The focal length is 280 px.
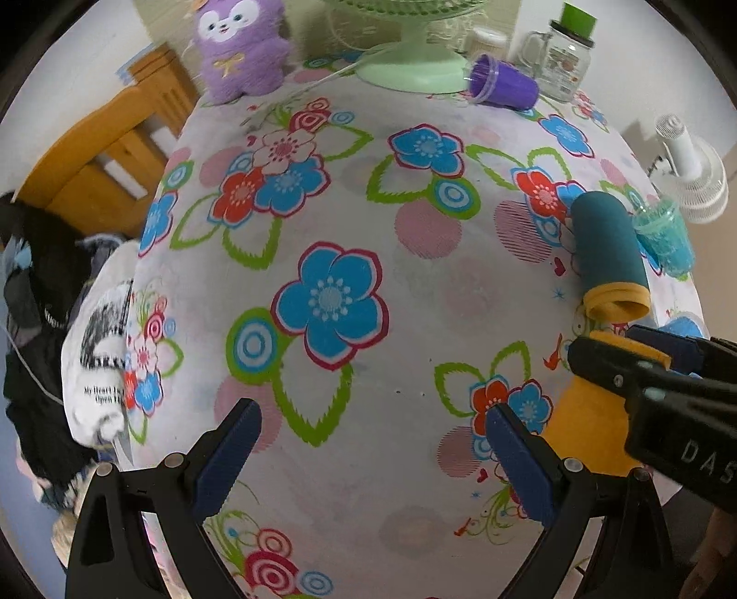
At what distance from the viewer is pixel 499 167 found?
232 millimetres

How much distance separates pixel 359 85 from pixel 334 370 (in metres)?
0.352

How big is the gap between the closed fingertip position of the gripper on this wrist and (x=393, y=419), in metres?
0.064

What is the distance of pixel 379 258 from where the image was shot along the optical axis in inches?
8.33

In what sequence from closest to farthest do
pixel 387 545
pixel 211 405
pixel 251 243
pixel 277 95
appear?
1. pixel 387 545
2. pixel 211 405
3. pixel 251 243
4. pixel 277 95

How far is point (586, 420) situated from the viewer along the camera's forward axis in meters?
0.096

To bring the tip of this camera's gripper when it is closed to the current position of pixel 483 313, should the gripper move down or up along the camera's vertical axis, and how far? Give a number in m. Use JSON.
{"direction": "up", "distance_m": 0.041}

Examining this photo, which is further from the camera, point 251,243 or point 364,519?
point 251,243

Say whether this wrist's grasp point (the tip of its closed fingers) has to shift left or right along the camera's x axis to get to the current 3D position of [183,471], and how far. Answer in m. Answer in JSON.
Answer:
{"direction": "left", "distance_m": 0.054}

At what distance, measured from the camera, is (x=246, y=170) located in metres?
0.245

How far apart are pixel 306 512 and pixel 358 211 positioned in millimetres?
240

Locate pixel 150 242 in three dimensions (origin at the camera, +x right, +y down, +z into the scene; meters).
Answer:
(-0.241, -0.086, 0.232)

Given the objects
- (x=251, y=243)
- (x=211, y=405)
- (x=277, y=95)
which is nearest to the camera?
(x=211, y=405)

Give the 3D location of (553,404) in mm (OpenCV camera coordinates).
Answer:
(141, 64, 179)

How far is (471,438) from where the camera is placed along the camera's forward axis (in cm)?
17.8

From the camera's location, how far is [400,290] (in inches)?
8.08

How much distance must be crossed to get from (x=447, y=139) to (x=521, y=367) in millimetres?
232

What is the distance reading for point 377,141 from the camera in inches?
9.62

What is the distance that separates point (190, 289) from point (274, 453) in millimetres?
157

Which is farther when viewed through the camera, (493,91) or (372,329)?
(493,91)

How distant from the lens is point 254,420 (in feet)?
0.337

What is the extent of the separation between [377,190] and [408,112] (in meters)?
0.134

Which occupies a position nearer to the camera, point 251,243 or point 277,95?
point 251,243

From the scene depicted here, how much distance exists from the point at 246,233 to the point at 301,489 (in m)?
0.213

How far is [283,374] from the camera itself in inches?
7.65

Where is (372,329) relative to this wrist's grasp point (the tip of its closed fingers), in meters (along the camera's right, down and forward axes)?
(0.001, -0.029, 0.069)

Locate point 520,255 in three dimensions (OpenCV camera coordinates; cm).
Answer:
(12.4, -5.5, 20.8)
